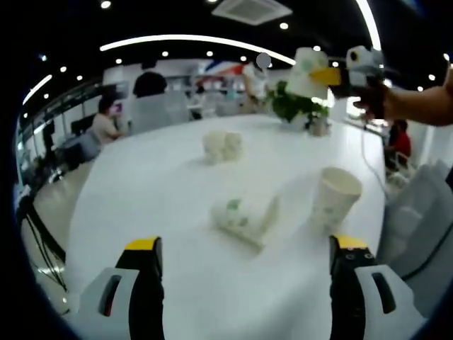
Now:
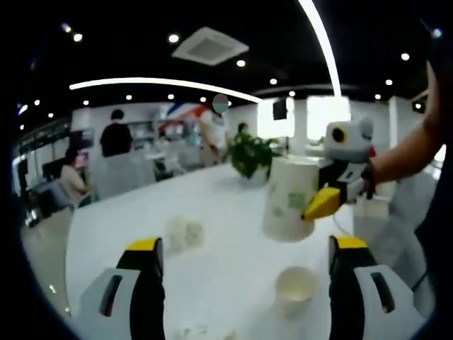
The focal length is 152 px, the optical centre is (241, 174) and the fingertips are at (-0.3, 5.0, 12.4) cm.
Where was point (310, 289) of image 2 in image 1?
[354, 187]
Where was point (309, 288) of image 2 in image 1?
[354, 187]
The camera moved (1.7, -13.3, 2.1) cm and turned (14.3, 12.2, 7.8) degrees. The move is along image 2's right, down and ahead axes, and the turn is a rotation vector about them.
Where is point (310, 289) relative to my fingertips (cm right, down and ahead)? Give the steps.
Same point in image 1: (354, 187)
Lens distortion: too large to triangulate
Depth ≈ 16.5 cm
Right of the camera ≈ 10.6 cm
Down from the camera ≈ 17.7 cm
Offset = (right, down, depth) - fingertips = (10.6, 17.7, 16.5) - (-0.3, 5.0, 12.4) = (10.9, 12.7, 4.1) cm
Between the fingers? no
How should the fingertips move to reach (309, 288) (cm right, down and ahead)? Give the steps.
Same point in image 1: (354, 187)
Lens distortion: too large to triangulate
Depth ≈ 16.7 cm
Right of the camera ≈ 10.5 cm
Down from the camera ≈ 17.7 cm
Offset = (right, down, depth) - fingertips = (10.5, 17.7, 16.7) - (-0.3, 5.0, 12.4) = (10.8, 12.7, 4.3) cm
Between the fingers? no
